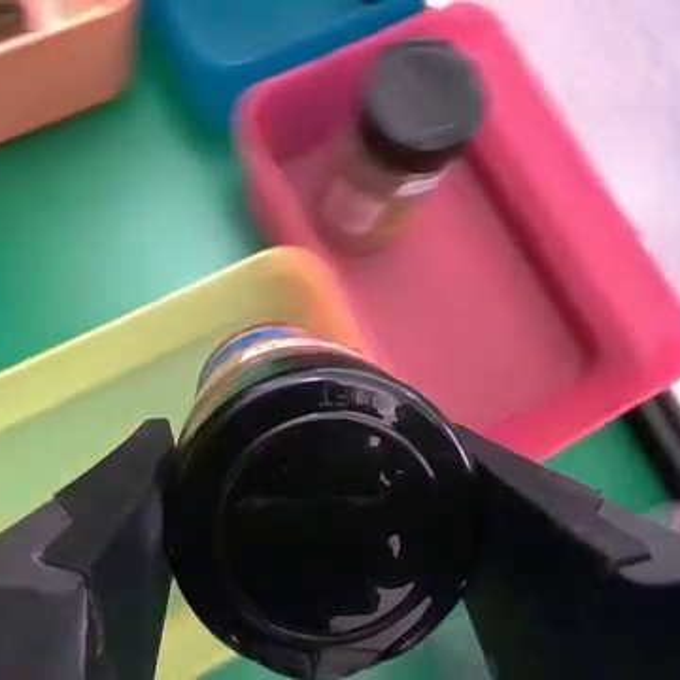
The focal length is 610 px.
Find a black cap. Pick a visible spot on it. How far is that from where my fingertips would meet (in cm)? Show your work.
Where the fingertips would meet: at (310, 447), depth ≈ 10.9 cm
Black cap: at (322, 510), depth ≈ 8.2 cm
Ahead = object depth − fingertip depth = 8.2 − 10.9 = -2.7 cm
Right of the fingertips ≈ -0.1 cm
Down from the fingertips ≈ 0.4 cm
Distance = √(ahead² + right² + down²) = √((-2.7)² + (-0.1)² + 0.4²) = 2.7 cm
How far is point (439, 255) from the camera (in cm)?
31.4
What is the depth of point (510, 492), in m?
0.08
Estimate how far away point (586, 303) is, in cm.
29.0
